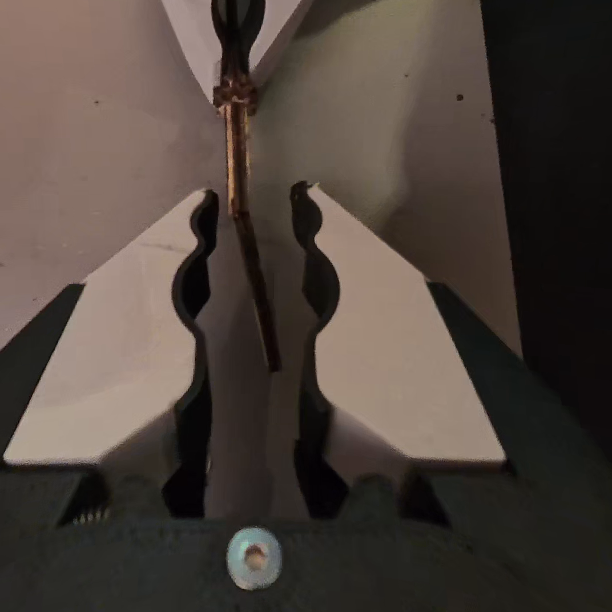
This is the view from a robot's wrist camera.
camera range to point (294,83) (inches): 6.6
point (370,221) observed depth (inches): 6.9
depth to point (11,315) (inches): 5.8
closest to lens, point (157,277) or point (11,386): point (11,386)
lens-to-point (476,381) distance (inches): 3.1
